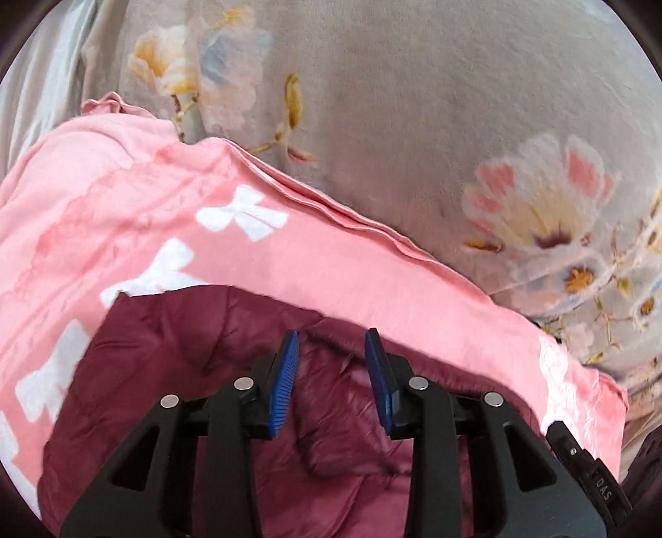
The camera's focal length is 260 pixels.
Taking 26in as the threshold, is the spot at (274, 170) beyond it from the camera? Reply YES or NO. NO.
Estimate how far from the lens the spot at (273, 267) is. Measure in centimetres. Approximately 26.6cm.
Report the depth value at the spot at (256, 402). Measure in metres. Approximately 0.067m.
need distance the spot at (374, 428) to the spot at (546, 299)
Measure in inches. Approximately 14.2in.
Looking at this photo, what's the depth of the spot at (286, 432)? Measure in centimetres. Approximately 15.3cm.
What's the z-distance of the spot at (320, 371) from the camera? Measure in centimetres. Approximately 18.2cm.
